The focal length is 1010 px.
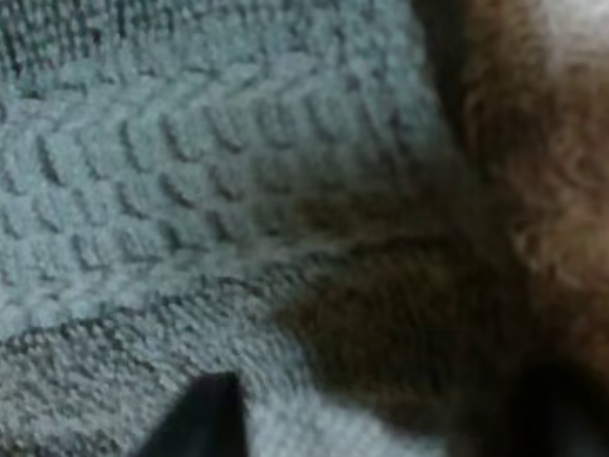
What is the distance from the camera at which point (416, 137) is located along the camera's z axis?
10.6 cm

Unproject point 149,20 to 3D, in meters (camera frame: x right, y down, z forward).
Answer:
(-0.017, -0.023, 0.112)

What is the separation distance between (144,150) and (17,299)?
0.03 meters

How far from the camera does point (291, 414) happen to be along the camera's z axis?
0.12 meters

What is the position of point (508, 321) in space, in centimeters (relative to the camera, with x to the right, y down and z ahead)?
(2.3, 1.1, 11.6)

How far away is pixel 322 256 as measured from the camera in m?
0.11

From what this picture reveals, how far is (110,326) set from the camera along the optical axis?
0.12 meters

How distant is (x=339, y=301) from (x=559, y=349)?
0.03 meters

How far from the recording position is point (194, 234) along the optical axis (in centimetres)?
11.1

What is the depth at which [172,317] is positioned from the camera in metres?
0.12

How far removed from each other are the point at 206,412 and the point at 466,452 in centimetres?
3.6

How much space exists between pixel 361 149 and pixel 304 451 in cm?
4.1

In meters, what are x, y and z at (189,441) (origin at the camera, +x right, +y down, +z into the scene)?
(-0.011, 0.020, 0.096)

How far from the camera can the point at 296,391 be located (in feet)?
0.40

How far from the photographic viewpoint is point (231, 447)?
0.10 meters

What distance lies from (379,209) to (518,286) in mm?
18

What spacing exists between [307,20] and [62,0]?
0.091 feet

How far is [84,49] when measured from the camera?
11.4 cm
